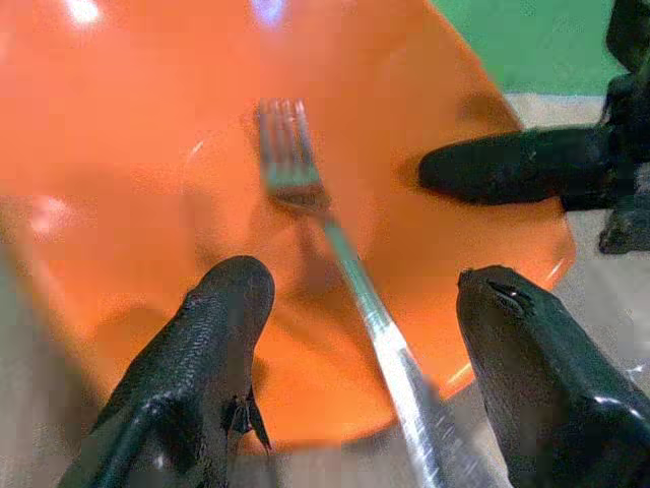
The point at <472, 99> from the fork at <350, 276>, distance?
Options: 31cm | 11cm | 18cm | 51cm
11cm
The point at <520, 220> from the point at <510, 373>, distance?
Options: 3cm | 22cm | 5cm | 11cm
11cm
The point at <15, 375> from the point at <359, 194>, distance?
Options: 7cm | 15cm | 4cm
15cm
The point at <469, 59> from the point at <43, 261>, distance?
Options: 51cm | 32cm | 12cm | 20cm
20cm
Which has the larger depth value, the point at <43, 261> or the fork at <350, 276>?
Options: the fork at <350, 276> | the point at <43, 261>
the fork at <350, 276>
Does the point at <510, 373> or the point at <15, 375> sit farther from the camera?
Options: the point at <510, 373> | the point at <15, 375>
the point at <15, 375>
